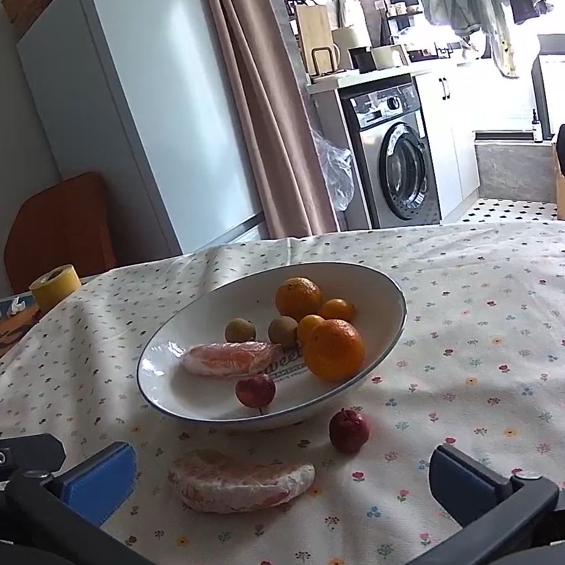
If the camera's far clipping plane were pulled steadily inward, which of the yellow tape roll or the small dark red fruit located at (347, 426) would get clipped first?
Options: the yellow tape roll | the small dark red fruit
the yellow tape roll
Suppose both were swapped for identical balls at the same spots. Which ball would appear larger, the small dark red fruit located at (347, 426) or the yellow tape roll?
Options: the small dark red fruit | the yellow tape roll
the small dark red fruit
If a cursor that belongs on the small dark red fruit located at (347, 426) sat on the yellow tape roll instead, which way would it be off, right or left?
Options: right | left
left
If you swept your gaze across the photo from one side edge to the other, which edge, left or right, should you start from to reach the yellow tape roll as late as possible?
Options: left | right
right
